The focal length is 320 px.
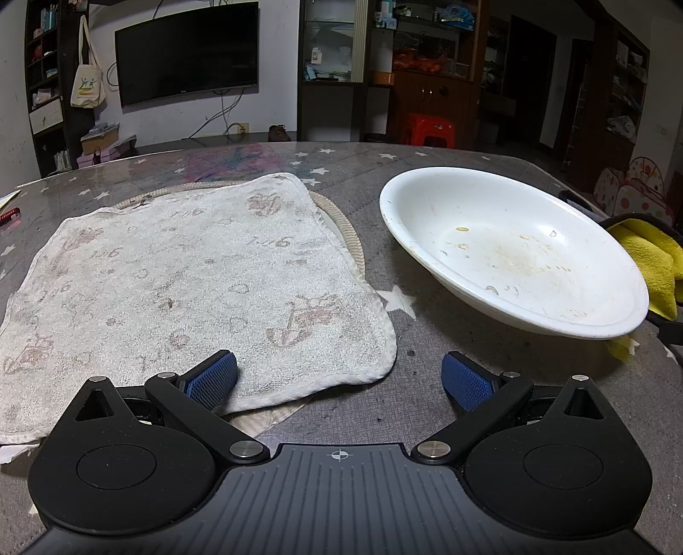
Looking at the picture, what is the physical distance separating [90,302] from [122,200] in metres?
0.188

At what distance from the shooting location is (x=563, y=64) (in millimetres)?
2936

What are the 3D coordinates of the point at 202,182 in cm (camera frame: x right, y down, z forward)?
(-16.1, -11.5, 33.8)

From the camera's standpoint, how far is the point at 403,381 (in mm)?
148

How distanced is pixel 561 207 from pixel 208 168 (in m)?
0.416

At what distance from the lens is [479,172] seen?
287mm

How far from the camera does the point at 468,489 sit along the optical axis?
1.83 inches

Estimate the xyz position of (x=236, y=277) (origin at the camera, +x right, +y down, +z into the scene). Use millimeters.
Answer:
(-70, -1, 207)

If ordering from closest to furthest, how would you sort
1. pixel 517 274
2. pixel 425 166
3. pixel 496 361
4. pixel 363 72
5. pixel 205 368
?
pixel 205 368, pixel 496 361, pixel 517 274, pixel 425 166, pixel 363 72

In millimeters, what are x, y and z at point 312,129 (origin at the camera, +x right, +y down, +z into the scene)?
(-182, -997, 1956)

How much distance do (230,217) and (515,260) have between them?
0.816 feet

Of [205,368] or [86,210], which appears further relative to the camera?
[86,210]

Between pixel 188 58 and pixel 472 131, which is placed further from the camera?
pixel 472 131

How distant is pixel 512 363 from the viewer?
0.509 feet

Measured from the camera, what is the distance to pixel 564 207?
25.5 centimetres

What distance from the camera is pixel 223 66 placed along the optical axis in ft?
5.460

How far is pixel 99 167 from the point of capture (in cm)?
42.8

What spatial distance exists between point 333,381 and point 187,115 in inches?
92.55

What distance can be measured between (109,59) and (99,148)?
697 millimetres

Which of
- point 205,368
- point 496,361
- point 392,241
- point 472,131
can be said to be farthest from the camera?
point 472,131

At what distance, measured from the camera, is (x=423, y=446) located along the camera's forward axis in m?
0.061

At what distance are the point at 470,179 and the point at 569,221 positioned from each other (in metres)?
0.110

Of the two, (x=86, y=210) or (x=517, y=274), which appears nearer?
(x=517, y=274)
